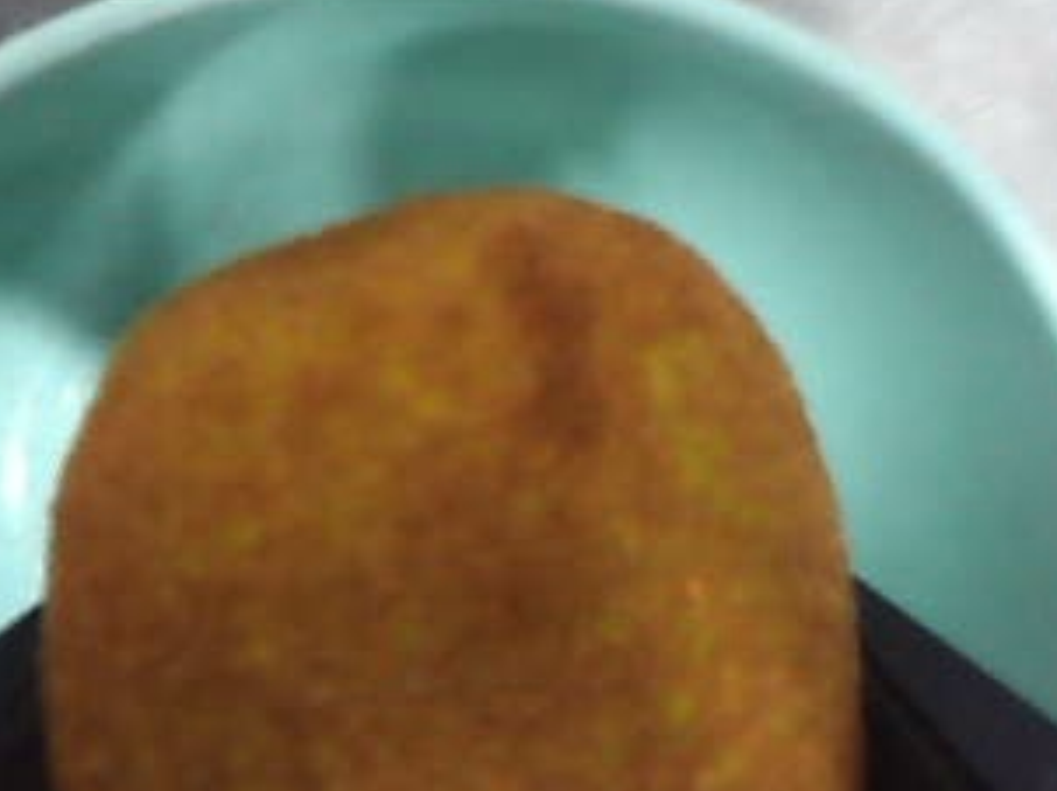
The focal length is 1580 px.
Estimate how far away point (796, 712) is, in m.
0.100
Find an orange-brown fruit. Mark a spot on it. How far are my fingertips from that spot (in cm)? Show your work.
Where the fingertips would meet: at (473, 614), depth ≈ 12.3 cm
Orange-brown fruit: at (453, 631), depth ≈ 9.5 cm
Ahead = object depth − fingertip depth = 9.5 − 12.3 = -2.8 cm
Right of the fingertips ≈ -0.1 cm
Down from the fingertips ≈ -0.6 cm
Total distance = √(ahead² + right² + down²) = √((-2.8)² + (-0.1)² + (-0.6)²) = 2.9 cm
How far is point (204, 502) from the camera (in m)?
0.099
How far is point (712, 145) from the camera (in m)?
0.147
